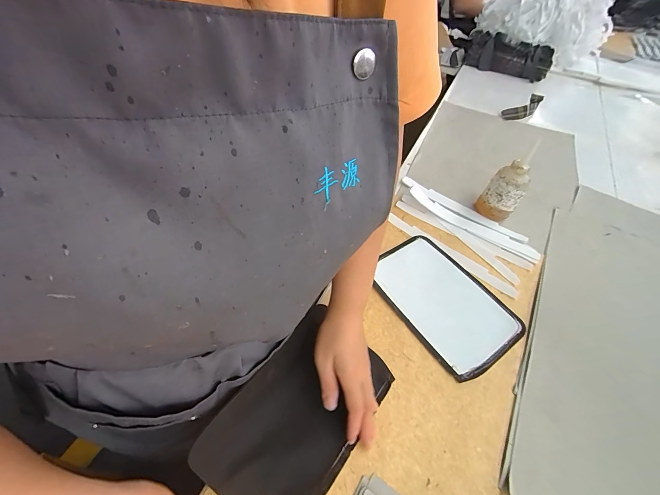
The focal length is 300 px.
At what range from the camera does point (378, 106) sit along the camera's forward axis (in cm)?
18.7

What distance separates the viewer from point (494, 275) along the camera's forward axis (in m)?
0.508

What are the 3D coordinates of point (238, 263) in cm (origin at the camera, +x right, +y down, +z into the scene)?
(-4.9, 0.9, 16.1)

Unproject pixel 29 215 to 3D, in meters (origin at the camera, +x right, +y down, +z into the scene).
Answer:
(-0.106, -0.011, 0.106)

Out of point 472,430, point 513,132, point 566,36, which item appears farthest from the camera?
point 566,36

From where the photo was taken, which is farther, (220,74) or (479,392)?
(479,392)

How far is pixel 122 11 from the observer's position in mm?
94

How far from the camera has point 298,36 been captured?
0.132m

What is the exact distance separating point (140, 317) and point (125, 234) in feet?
0.134

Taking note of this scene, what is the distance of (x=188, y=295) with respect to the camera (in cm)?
14.9

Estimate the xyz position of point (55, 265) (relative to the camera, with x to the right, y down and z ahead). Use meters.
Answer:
(-0.104, 0.007, 0.115)

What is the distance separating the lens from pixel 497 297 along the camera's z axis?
1.587ft

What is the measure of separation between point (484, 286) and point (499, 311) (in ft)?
0.161

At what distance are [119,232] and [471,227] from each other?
56.5 cm

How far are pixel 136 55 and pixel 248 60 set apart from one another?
0.136 ft

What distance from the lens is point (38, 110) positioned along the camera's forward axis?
0.332 ft

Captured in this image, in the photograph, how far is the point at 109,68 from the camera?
10.1 centimetres

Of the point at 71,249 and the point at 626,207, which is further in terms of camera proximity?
the point at 626,207

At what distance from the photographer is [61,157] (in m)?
0.111

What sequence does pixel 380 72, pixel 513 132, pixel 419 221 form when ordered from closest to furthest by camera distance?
1. pixel 380 72
2. pixel 419 221
3. pixel 513 132

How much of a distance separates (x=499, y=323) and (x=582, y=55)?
47.49 inches

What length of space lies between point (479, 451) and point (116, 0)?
46.8 centimetres

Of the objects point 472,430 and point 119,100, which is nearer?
point 119,100
